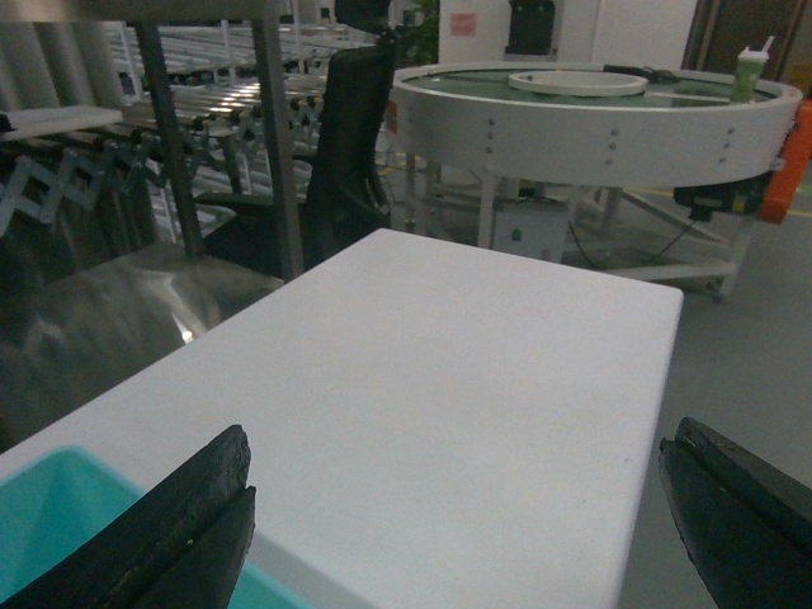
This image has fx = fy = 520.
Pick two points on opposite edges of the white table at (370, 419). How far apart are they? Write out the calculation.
Physical size: about 55.5 cm
Edges: (62, 419), (657, 419)
Apparent size = 657 - 62 = 595 px
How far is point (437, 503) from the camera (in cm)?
39.9
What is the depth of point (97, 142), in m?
1.402
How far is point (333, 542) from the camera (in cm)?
36.7
